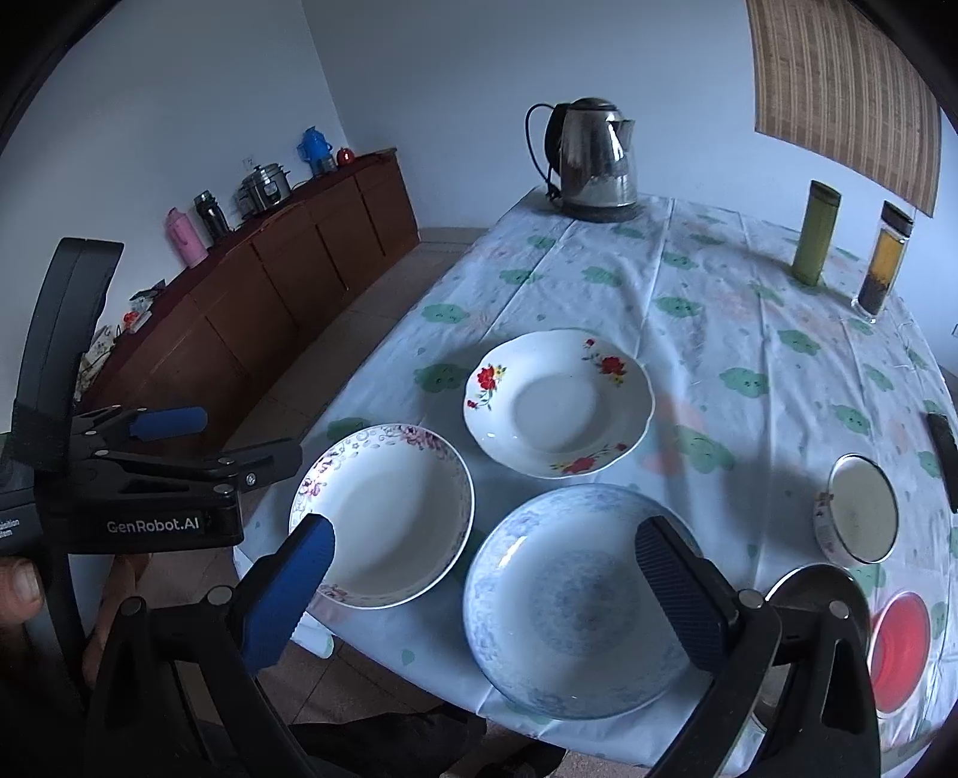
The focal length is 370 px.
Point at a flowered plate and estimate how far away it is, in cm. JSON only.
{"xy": [557, 403], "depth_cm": 36.1}
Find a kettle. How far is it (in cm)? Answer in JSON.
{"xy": [587, 133], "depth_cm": 50.8}
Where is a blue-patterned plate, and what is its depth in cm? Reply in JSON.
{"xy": [570, 633], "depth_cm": 22.6}
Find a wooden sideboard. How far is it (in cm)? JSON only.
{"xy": [234, 319], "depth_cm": 148.2}
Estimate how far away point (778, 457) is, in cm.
27.3
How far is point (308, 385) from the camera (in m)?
1.728
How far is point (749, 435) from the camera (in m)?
0.295
